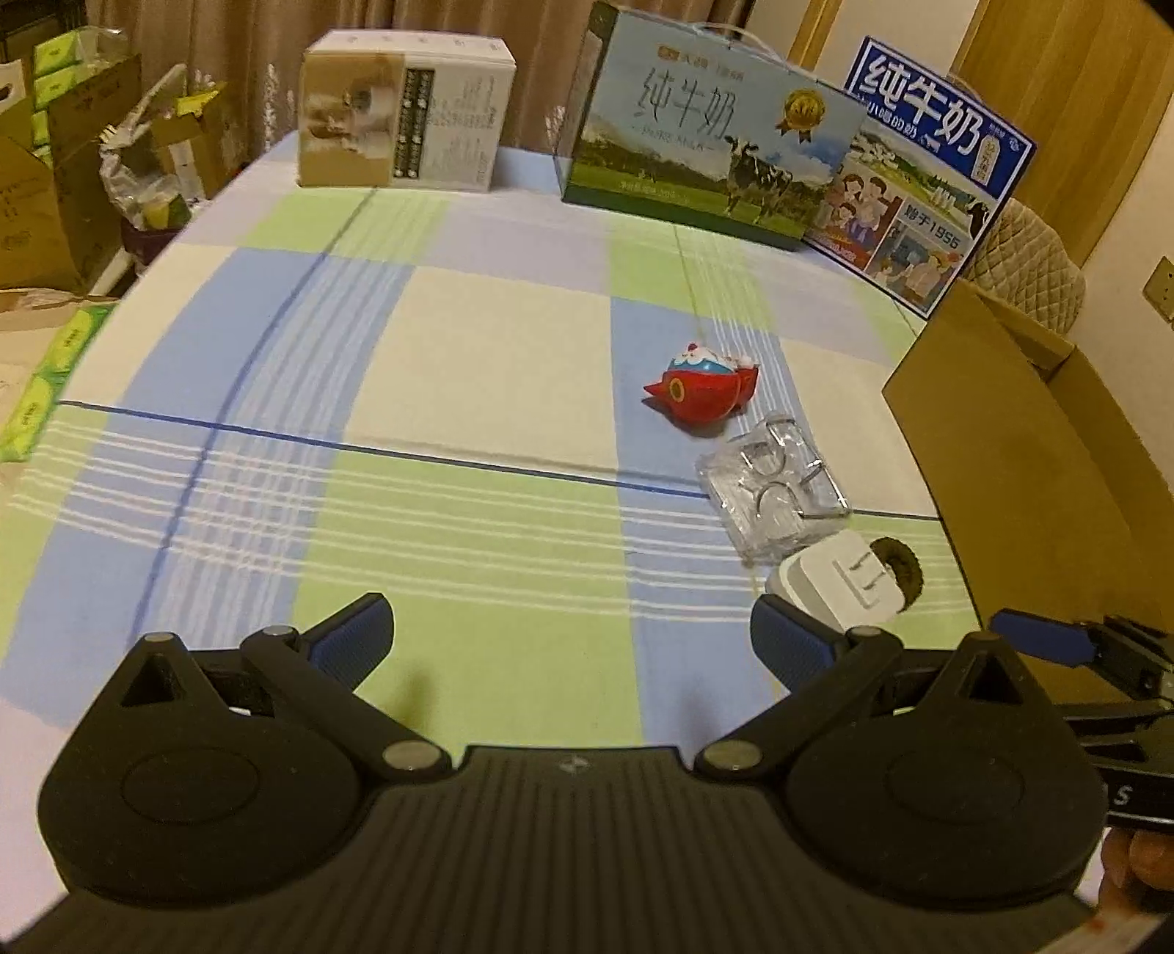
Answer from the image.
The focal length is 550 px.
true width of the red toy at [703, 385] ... 5 centimeters
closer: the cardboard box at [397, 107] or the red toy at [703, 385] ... the red toy
